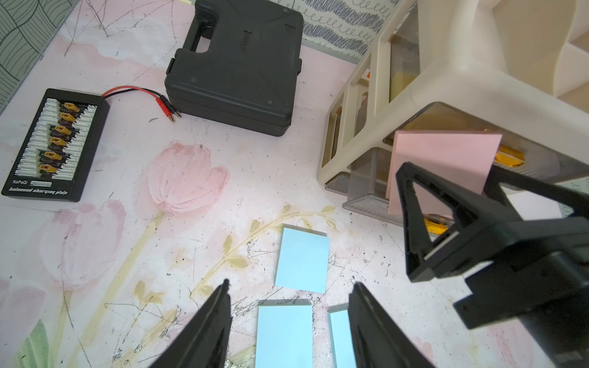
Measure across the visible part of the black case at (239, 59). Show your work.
Real size ≈ 18.7 cm
Opposite edges: (183, 46), (297, 74)
Size in pixels = √((297 − 183)² + (74 − 46)²) = 117 px
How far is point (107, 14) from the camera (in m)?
0.36
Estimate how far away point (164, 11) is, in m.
0.39
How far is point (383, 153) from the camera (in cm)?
23.1
